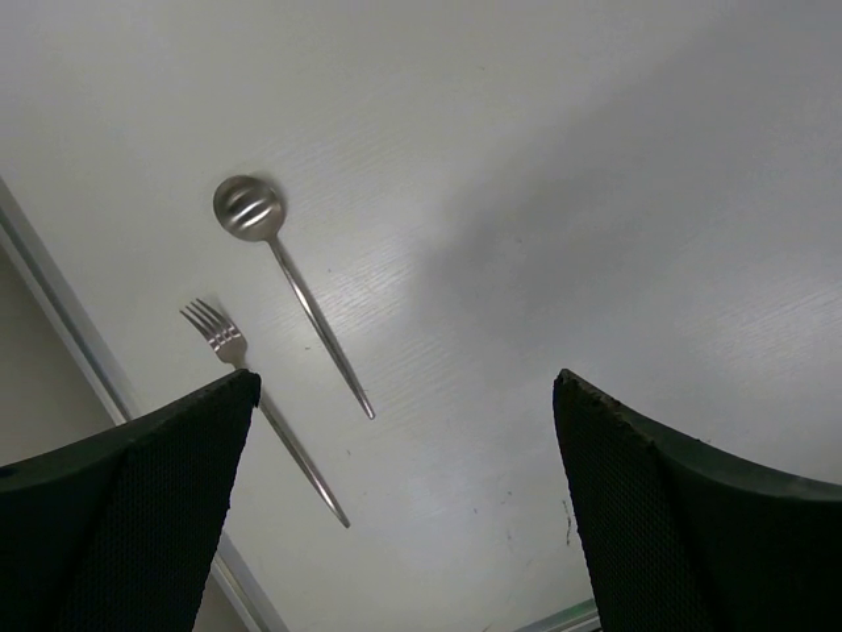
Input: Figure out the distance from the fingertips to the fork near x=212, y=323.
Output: Approximately 0.312 meters
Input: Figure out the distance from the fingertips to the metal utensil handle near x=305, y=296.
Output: Approximately 0.273 meters
